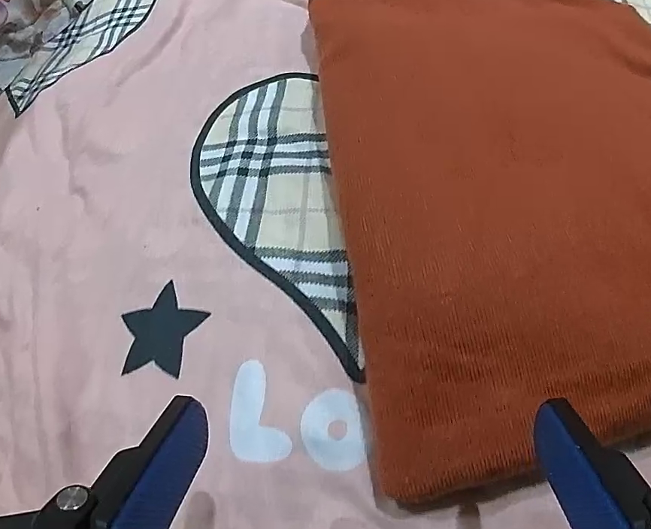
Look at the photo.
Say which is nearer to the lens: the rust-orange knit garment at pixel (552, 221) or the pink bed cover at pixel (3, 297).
The rust-orange knit garment.
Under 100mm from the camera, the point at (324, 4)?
Nope.
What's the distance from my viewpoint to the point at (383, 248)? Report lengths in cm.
17.2cm.
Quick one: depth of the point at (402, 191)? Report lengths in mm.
184mm.
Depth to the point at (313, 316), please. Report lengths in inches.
7.5in.
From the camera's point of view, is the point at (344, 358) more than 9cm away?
Yep.
